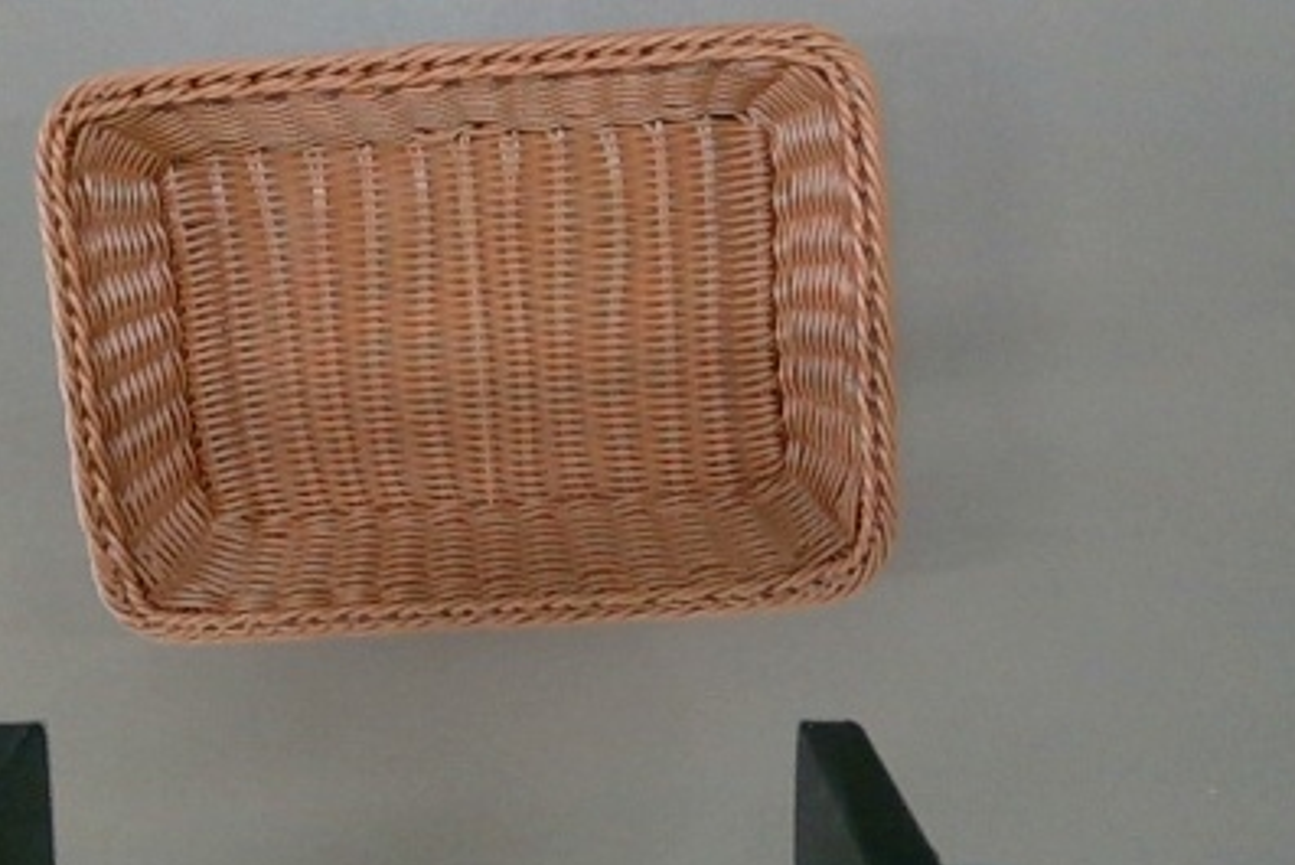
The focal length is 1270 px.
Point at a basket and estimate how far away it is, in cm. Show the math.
Pixel: (448, 337)
Edges: (61, 362), (884, 309)
Apparent span = √((884 - 61)² + (362 - 309)²) = 825 px
True span ≈ 34.1 cm
Distance from the camera = focal length × true span / apparent span = 1270 × 34.1 / 825 = 52.5 cm
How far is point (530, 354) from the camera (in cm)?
58.2
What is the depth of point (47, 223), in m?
0.52
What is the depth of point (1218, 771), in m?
0.59
